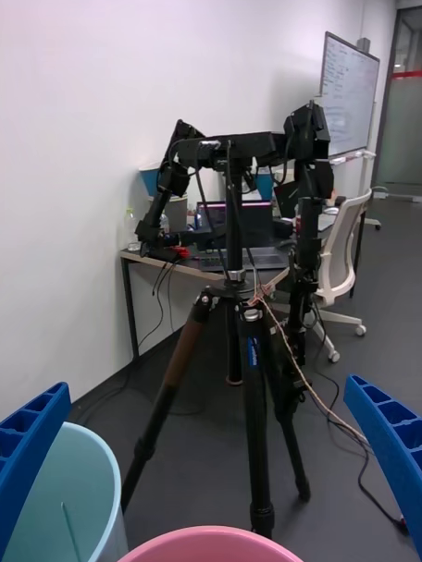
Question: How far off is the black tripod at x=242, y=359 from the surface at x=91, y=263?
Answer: approx. 116 cm

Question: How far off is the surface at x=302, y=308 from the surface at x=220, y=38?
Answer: approx. 205 cm

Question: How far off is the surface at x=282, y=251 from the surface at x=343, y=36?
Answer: approx. 327 cm

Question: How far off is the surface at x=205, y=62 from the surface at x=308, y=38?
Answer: approx. 155 cm

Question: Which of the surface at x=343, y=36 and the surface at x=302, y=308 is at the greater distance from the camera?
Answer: the surface at x=343, y=36

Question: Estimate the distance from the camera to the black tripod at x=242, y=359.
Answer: approx. 72 cm

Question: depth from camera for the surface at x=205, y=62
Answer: approx. 204 cm

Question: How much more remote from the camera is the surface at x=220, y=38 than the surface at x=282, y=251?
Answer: approx. 41 cm

